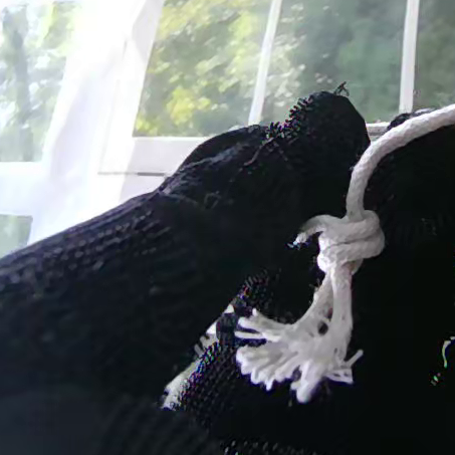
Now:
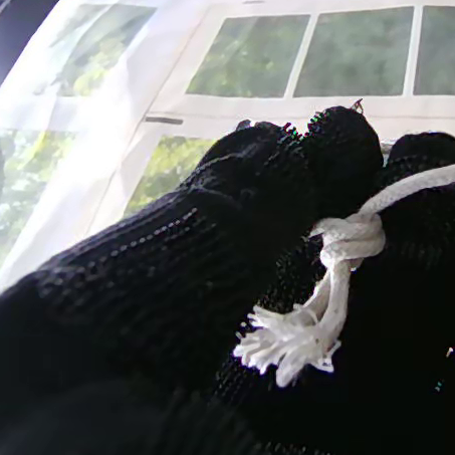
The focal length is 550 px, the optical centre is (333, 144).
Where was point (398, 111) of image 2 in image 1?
out of view
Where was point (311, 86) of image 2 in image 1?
out of view
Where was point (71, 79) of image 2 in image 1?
out of view
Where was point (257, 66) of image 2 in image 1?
out of view
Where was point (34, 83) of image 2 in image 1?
out of view
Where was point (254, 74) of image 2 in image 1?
out of view
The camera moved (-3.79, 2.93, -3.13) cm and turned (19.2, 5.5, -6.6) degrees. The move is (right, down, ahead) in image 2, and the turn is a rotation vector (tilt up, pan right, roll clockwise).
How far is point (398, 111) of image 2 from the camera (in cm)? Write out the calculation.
Same point in image 1: out of view, so can't triangulate
Depth by eye ≈ 67.5 cm
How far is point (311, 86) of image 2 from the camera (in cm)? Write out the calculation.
Same point in image 1: out of view, so can't triangulate
Depth by eye ≈ 72.5 cm
